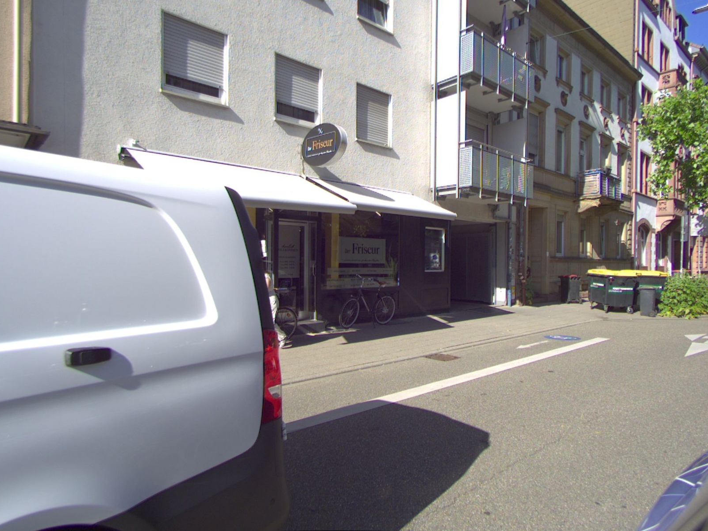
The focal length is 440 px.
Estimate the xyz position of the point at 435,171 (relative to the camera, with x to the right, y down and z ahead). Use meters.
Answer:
(2.22, -2.44, 11.95)

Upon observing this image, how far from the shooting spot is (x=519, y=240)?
1542cm

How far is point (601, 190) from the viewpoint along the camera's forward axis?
1791 centimetres

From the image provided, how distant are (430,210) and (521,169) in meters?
5.19

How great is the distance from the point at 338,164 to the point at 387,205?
1864 millimetres

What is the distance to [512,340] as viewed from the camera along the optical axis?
928cm

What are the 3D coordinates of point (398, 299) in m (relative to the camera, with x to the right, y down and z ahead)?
(1.16, 0.84, 11.29)

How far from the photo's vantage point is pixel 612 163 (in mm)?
21326

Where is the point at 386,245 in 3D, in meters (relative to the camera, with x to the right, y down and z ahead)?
(0.92, -0.54, 12.19)

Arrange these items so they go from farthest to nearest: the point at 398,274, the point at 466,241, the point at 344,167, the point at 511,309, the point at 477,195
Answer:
the point at 466,241
the point at 511,309
the point at 477,195
the point at 398,274
the point at 344,167

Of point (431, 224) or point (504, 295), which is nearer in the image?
point (431, 224)

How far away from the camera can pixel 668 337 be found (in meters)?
9.51

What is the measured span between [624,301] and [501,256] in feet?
13.1

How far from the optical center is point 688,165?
17330 millimetres

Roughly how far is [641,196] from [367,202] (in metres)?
21.9

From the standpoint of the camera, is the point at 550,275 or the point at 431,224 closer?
the point at 431,224

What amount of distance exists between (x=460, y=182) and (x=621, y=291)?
23.4 feet

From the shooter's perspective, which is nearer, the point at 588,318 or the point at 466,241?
the point at 588,318

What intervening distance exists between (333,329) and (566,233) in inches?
515

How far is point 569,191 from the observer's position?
18048 mm

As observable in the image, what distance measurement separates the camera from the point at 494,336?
9.58 m

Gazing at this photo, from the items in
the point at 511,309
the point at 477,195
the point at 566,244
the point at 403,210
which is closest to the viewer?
the point at 403,210

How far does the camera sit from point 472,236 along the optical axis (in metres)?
16.0
